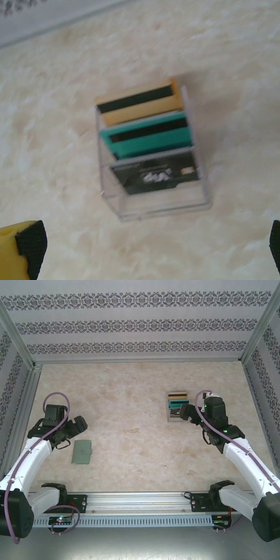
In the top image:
Prompt: Starting from the current fingertip position, how should the arm move in the gripper frame to reach the yellow-gold card at column 139, row 101, in meters?
Response: left: 0.018m, up: 0.006m, forward: 0.171m

Prompt: To get my fingers lined up with the teal card at column 148, row 135, which way and how far do I move sideways, in meters?
Response: left: 0.009m

Prompt: What's the camera's distance to the dark grey card at column 157, row 172?
[1] 0.441m
[2] 0.240m
Response: 2

Prompt: how far in front of the tool tip is the teal card at column 148, row 135, along the approach
[1] 0.229m
[2] 0.341m
[3] 0.103m
[4] 0.154m
Response: 4

